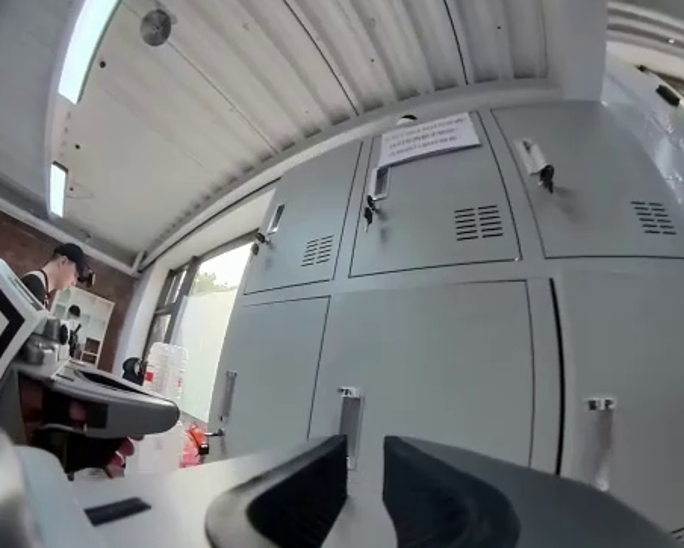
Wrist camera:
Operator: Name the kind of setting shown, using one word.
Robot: Indoors
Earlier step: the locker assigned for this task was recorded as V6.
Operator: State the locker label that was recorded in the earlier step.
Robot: The recorded locker label was V6.
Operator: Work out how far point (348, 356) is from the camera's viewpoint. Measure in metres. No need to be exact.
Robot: 0.31
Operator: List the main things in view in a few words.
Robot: Lockers, keys, a paper sign, a window, ceiling lights, a person, gripper jaws
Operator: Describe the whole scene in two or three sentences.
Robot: A bank of grey metal lockers fills much of the view, with keys hanging from some of the upper doors and a printed paper on one of them. On the left, a person in a dark cap stands near some equipment, beside a bright window. Two dark gripper jaws are at the bottom, and a ribbed white ceiling with lit strip lights is overhead.
